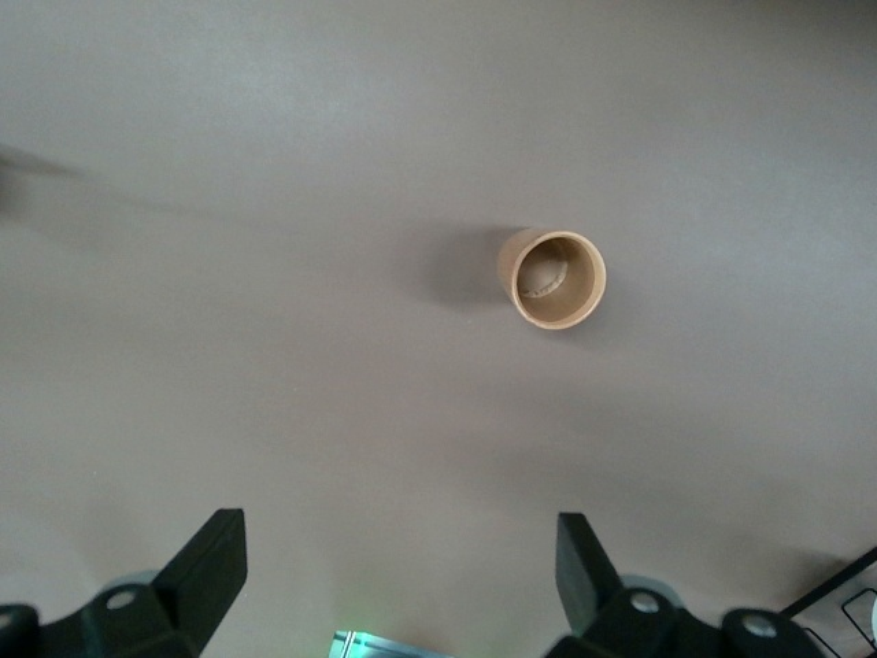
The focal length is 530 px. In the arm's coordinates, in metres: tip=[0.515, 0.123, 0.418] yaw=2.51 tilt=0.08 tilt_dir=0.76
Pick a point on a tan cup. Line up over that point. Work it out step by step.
Tan cup: at (552, 270)
Going straight down, the gripper lands at: (433, 310)
Error right in the picture ≈ 0.128 m
Error up in the picture ≈ 0.044 m
Picture right, in the arm's axes = (cos(yaw), sin(yaw)) = (cos(2.51), sin(2.51)) = (-0.807, 0.590)
Picture up, in the arm's axes = (-sin(yaw), cos(yaw)) = (-0.590, -0.807)
Move = error right × picture right + error up × picture up = 0.128 × (-0.807, 0.590) + 0.044 × (-0.590, -0.807) = (-0.129, 0.040) m
Goal = tip + move = (0.515, 0.123) + (-0.129, 0.040) = (0.386, 0.163) m
Distance to move = √((-0.129)² + 0.040²) = 0.135 m
Lined up before moving (within 0.02 m)? 0.135 ≥ 0.02, so no
